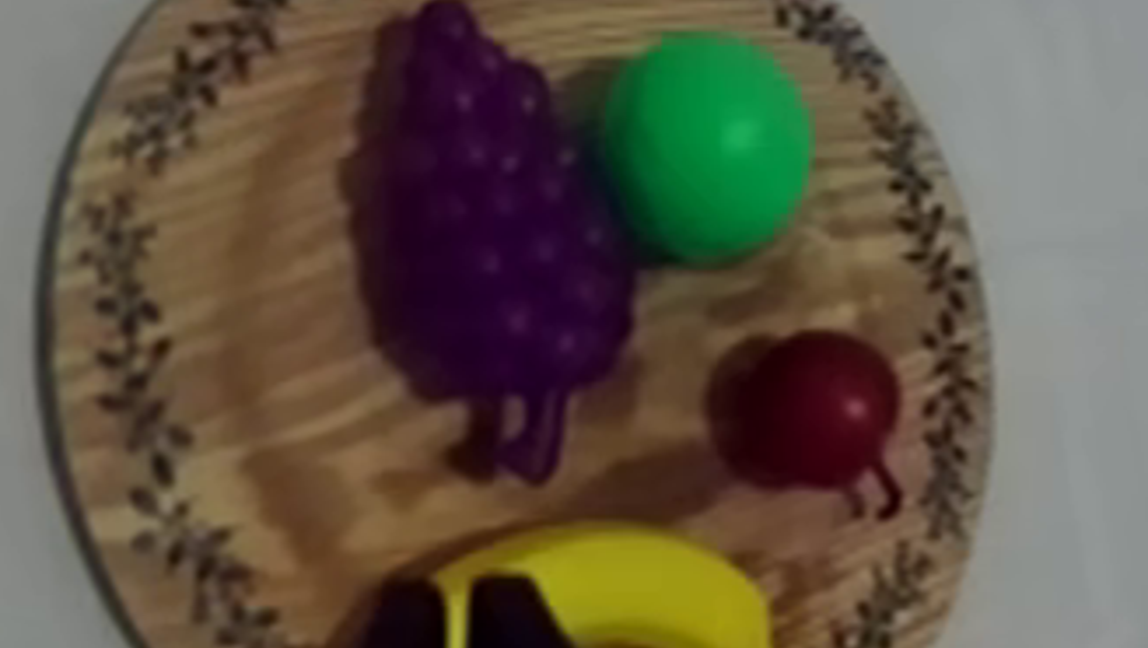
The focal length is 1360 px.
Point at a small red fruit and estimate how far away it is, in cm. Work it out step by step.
Location: (817, 397)
Endpoints: (733, 423), (894, 423)
Size in pixels = 894 - 733 = 161 px
Physical size ≈ 5.2 cm
Distance = focal length * physical size / size in pixels = 1360 * 5.2 / 161 = 43.9 cm
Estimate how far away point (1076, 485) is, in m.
0.493
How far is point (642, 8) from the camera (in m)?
0.456
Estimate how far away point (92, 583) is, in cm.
36.5
